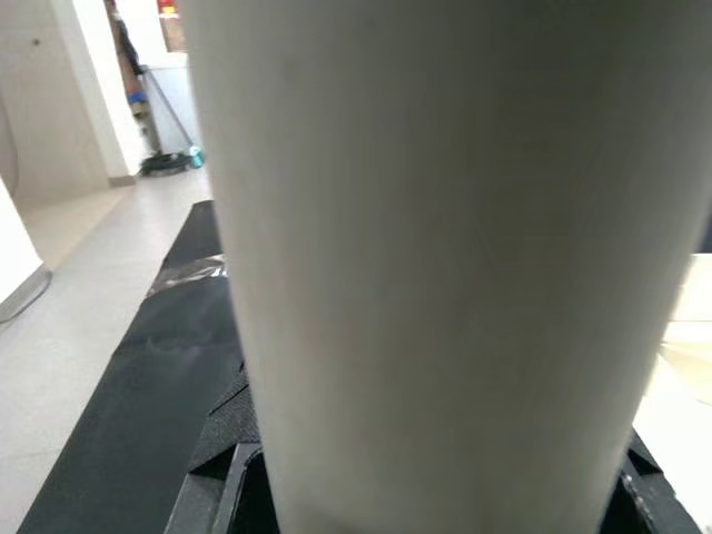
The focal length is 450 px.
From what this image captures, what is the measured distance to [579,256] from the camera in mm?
48

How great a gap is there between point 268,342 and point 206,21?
0.037 m

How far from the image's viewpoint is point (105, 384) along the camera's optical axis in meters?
0.335

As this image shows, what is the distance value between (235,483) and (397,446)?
0.023 metres

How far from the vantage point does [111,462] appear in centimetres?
27.1

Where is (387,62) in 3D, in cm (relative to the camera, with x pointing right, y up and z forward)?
(0.3, 1.9, 4.3)

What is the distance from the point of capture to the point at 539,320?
0.162 feet

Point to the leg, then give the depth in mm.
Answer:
(446, 245), 48 mm

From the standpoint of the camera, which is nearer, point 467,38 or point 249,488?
point 467,38

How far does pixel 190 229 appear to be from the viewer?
58.6cm

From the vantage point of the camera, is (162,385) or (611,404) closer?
(611,404)

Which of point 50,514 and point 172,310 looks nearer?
point 50,514

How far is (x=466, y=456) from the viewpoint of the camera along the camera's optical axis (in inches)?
2.25

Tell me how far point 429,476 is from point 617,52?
0.052m

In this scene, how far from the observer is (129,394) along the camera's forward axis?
32.1 centimetres

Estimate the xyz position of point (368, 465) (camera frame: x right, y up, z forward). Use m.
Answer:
(0.002, -0.026, 0.058)

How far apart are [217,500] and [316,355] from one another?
2.7 cm

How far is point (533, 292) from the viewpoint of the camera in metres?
0.048
